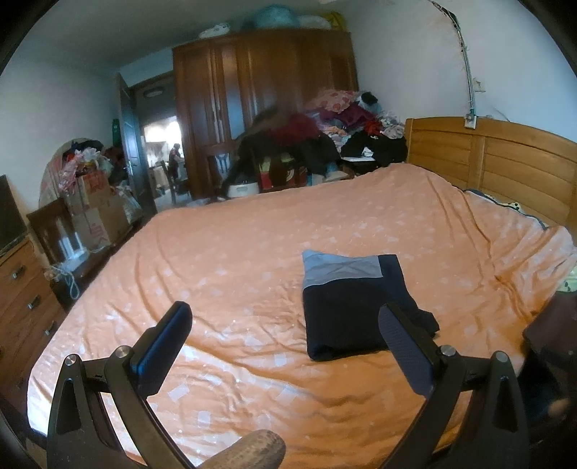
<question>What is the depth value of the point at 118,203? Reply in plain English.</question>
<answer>Close to 163 centimetres.</answer>
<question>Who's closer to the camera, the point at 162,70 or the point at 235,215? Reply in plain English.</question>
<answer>Going with the point at 235,215.</answer>
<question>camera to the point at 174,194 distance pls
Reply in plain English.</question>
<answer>Its depth is about 252 centimetres.</answer>
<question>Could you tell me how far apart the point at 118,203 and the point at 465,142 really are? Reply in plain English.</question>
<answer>I'd say 274 centimetres.</answer>
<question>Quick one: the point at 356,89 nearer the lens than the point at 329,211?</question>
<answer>No</answer>
